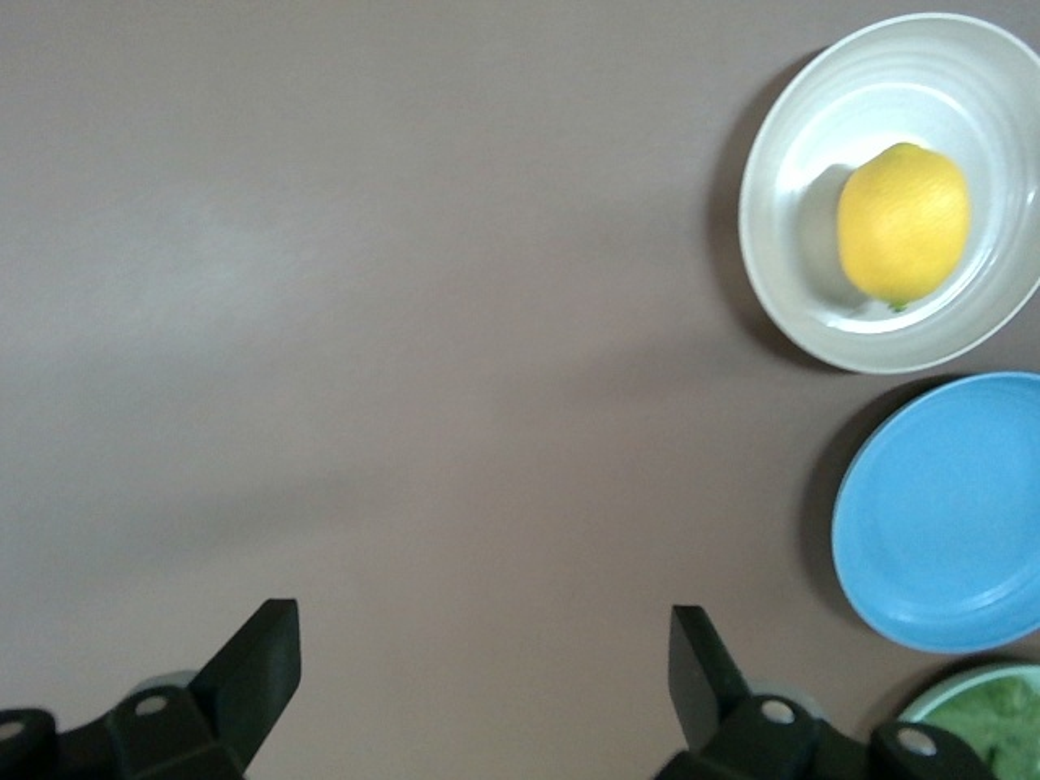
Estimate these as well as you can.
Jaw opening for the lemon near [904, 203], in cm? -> 6.8 cm
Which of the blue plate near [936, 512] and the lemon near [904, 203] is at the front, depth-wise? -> the lemon
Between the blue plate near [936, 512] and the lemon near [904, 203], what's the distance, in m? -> 0.228 m
